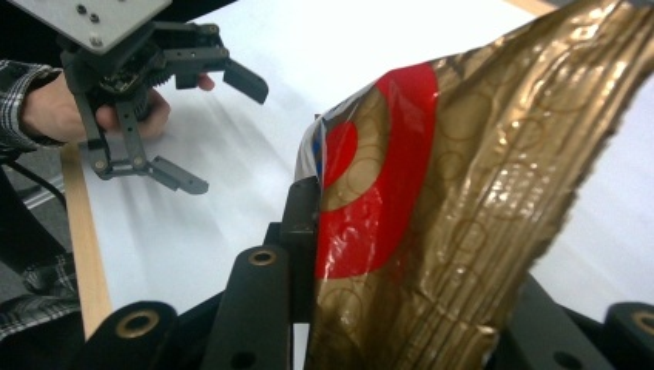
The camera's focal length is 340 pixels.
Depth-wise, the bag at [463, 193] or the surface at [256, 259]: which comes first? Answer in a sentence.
Comparing the bag at [463, 193] with the surface at [256, 259], the nearer to the camera is the bag at [463, 193].
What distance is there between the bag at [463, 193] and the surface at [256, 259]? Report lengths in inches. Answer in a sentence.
In the real scene, the bag at [463, 193] and the surface at [256, 259] are separated by 2 in, point to point.
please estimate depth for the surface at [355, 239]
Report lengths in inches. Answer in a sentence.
The camera sees the surface at [355, 239] at a depth of 3 in.
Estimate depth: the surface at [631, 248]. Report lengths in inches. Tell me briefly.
The depth of the surface at [631, 248] is 9 in.
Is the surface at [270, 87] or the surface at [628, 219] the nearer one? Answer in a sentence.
When the surface at [270, 87] and the surface at [628, 219] are compared by distance to the camera, the closer is the surface at [628, 219].
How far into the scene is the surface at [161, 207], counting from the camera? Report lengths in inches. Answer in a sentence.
The image puts the surface at [161, 207] at a depth of 12 in.
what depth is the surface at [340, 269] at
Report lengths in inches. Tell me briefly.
The depth of the surface at [340, 269] is 3 in.
